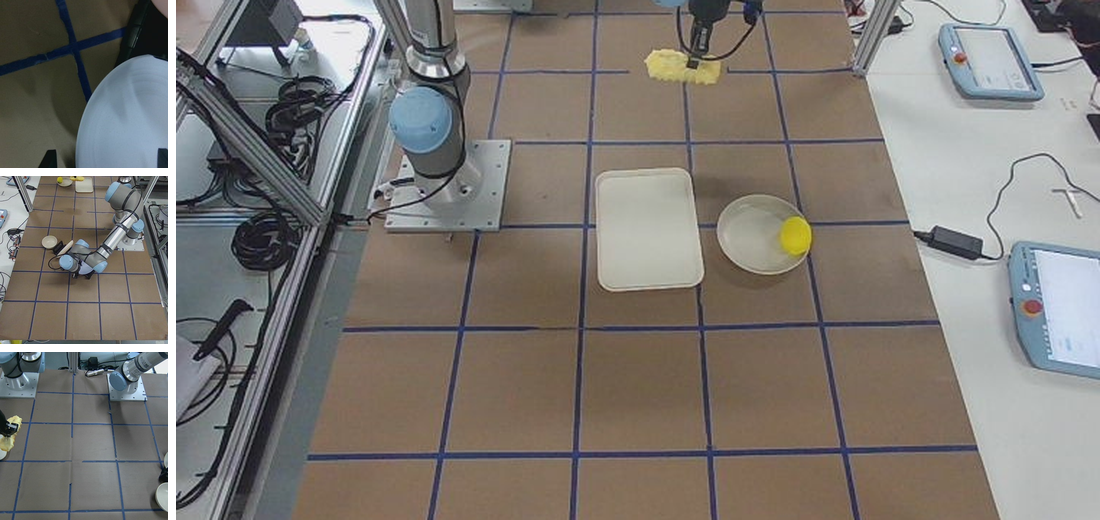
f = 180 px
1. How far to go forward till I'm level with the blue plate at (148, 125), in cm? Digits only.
6.1
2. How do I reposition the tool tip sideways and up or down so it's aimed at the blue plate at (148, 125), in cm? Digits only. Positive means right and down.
(5.7, -0.8)
